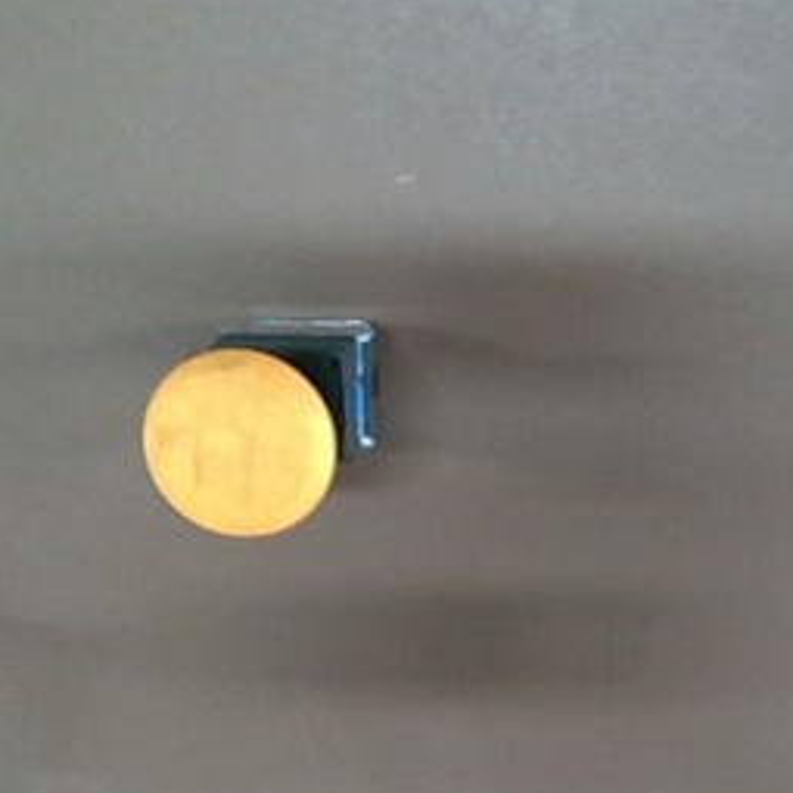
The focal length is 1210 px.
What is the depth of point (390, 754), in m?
0.350
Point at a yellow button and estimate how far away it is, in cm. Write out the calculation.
Location: (234, 424)
Edge pixels: (144, 443), (337, 443)
Apparent span = 337 - 144 = 193 px
Actual span ≈ 3.9 cm
Depth = focal length * actual span / apparent span = 1210 * 3.9 / 193 = 24.5 cm
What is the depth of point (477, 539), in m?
0.329
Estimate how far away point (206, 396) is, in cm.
24.0
